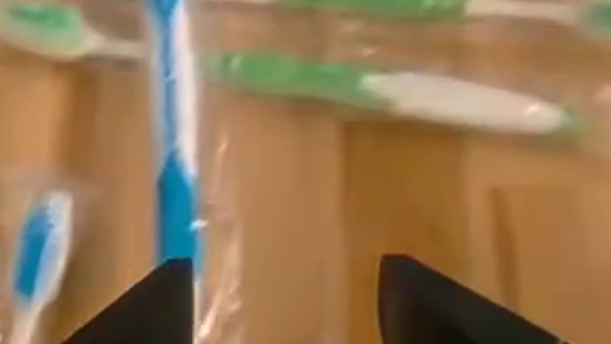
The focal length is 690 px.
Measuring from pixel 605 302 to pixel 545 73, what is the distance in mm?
71

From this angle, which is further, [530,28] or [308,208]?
[530,28]

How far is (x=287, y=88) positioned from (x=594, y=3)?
0.106m

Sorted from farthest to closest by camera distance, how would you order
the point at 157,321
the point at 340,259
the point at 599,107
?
the point at 599,107 > the point at 340,259 > the point at 157,321

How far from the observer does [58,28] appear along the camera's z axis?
21.0 cm

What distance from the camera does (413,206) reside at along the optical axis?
20.9cm

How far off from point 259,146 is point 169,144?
2.8cm

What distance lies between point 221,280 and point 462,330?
0.125m

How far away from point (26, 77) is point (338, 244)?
0.109 metres

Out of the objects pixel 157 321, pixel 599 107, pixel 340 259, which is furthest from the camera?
pixel 599 107

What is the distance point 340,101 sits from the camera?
21.5 cm

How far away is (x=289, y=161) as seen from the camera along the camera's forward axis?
209 mm

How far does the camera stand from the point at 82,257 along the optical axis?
19.4 centimetres

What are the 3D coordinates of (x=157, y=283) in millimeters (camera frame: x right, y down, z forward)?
(-20, 15, 92)

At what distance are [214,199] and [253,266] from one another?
2.3 centimetres

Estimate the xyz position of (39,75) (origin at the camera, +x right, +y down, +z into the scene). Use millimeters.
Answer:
(-83, -30, 209)

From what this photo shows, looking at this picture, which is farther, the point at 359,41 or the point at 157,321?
the point at 359,41

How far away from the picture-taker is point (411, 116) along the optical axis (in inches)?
8.56

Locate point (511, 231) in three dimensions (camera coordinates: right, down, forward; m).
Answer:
(0.060, 0.017, 0.210)

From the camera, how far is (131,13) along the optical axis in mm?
217

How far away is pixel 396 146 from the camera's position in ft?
0.703

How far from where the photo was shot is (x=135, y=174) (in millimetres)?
203
